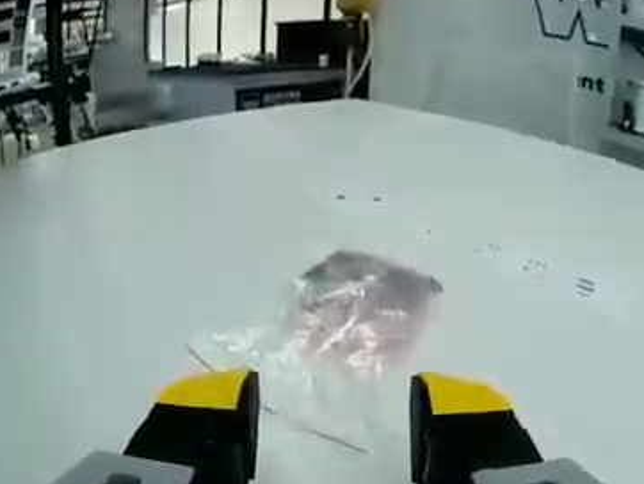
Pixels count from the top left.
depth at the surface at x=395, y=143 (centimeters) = 59.3
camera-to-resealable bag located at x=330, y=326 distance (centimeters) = 20.7
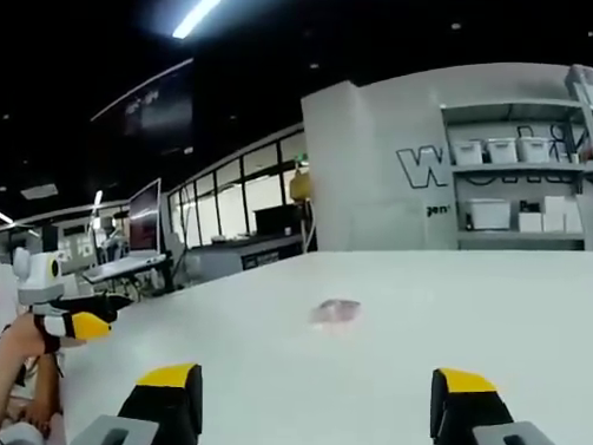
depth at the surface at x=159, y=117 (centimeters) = 68.2
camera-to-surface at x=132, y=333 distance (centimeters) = 41.6
